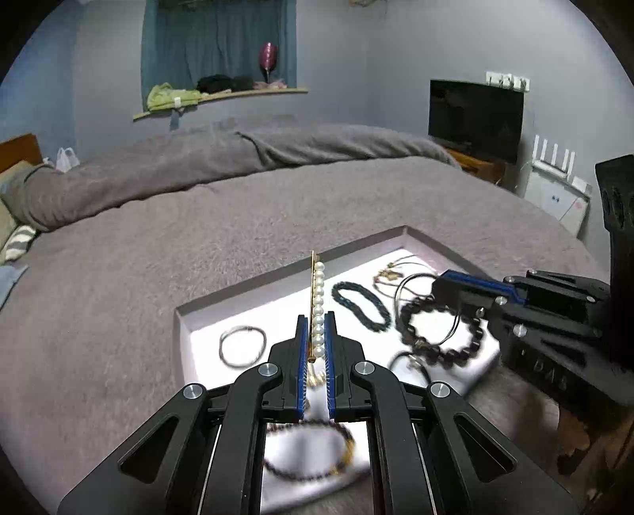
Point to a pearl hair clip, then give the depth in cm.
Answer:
(317,293), 13.9 cm

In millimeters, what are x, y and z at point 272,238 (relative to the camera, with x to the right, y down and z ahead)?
(-68, -34, 361)

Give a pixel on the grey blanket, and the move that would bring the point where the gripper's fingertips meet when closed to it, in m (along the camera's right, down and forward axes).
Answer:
(197, 237), offset (-0.201, -0.076, 0.246)

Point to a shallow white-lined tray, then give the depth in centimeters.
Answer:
(417, 242), 29.4 centimeters

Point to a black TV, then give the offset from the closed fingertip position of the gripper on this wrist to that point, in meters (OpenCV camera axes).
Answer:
(475, 118), offset (0.961, -0.902, 0.928)

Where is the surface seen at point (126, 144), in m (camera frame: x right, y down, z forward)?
(-1.657, -1.015, 1.449)

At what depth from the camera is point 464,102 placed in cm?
107.3

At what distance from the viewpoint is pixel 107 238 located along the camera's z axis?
0.394m

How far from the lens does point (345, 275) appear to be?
0.916ft

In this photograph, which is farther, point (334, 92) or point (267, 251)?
point (334, 92)

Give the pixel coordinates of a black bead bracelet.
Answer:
(440,329)

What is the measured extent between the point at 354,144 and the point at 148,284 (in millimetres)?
708

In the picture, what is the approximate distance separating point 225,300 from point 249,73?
2.859m

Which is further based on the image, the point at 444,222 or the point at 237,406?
the point at 444,222

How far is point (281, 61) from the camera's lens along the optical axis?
1.836 meters

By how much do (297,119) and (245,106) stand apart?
1077mm

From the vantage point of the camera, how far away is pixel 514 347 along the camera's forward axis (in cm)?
7.4

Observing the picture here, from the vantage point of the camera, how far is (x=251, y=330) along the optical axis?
221 mm

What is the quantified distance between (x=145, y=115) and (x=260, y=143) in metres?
1.751

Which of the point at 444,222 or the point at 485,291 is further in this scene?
the point at 444,222

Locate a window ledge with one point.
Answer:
(247, 93)

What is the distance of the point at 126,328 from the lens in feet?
0.703

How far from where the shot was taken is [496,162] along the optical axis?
3.516ft
